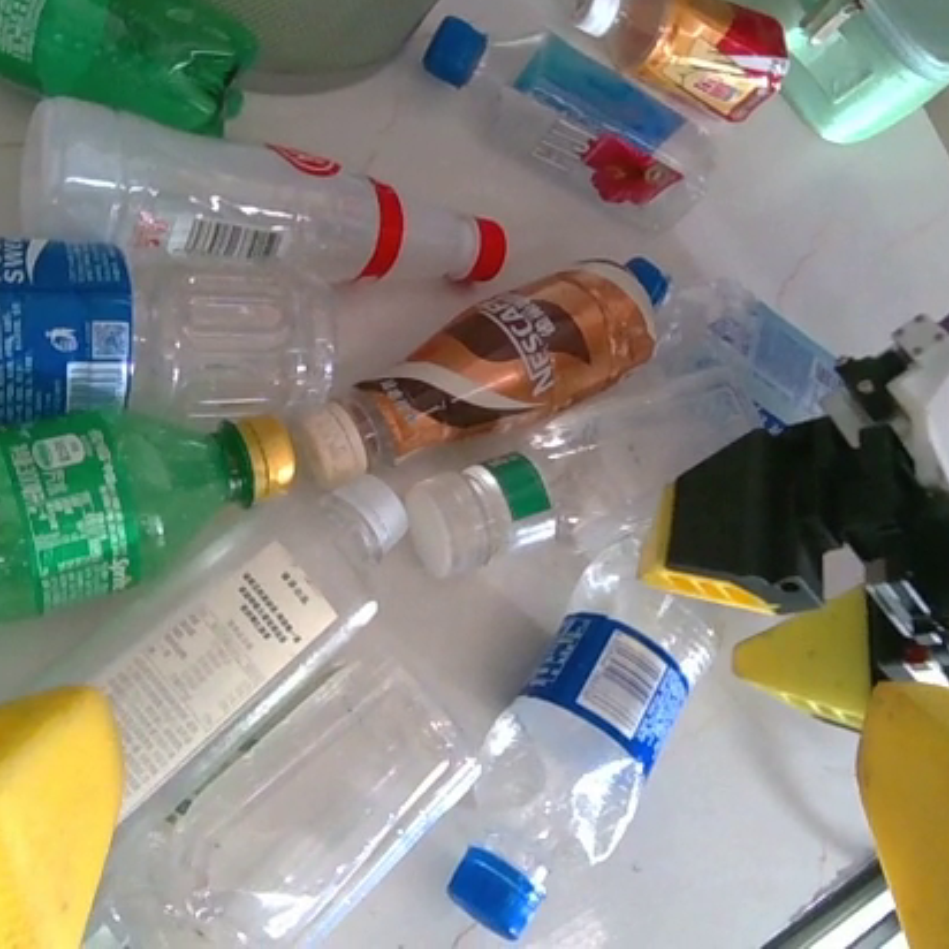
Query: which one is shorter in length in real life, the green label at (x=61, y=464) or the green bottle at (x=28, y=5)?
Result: green label
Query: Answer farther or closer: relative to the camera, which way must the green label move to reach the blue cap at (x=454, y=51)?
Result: farther
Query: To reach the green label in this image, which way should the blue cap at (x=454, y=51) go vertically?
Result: down
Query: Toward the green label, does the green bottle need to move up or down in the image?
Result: down
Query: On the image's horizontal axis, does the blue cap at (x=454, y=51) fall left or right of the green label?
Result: right
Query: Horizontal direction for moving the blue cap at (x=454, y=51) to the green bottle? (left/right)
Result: left
